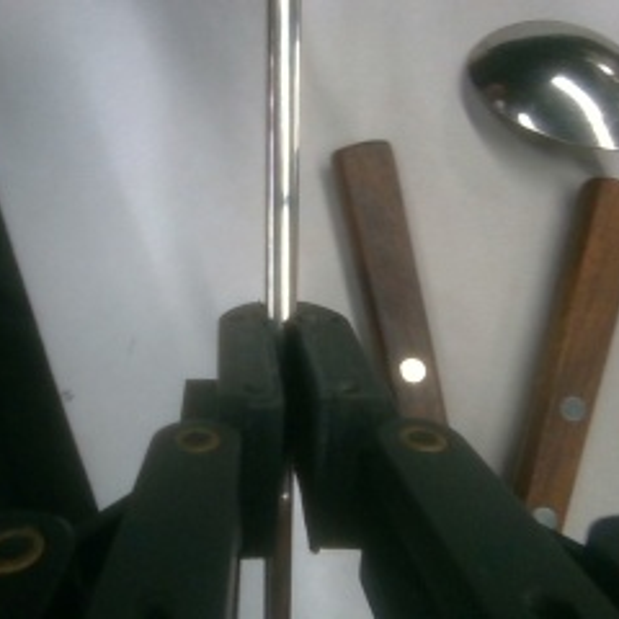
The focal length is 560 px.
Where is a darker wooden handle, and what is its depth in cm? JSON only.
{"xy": [364, 161], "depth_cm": 14.6}
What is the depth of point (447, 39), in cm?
16.1
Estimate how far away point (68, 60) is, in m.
0.165
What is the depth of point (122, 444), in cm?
15.0
